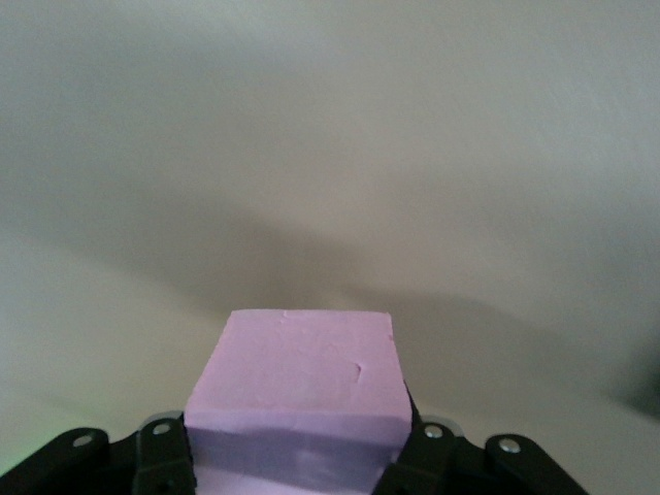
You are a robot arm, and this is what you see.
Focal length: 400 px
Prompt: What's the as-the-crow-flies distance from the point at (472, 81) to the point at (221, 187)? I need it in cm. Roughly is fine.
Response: 14 cm.

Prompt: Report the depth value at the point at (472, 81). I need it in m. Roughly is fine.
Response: 0.19 m.

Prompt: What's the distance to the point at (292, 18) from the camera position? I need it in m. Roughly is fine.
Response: 0.19 m.

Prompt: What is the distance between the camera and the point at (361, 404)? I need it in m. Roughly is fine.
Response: 0.11 m.

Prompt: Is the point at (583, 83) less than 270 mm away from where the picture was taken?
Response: Yes.

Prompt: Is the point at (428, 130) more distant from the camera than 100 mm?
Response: Yes.

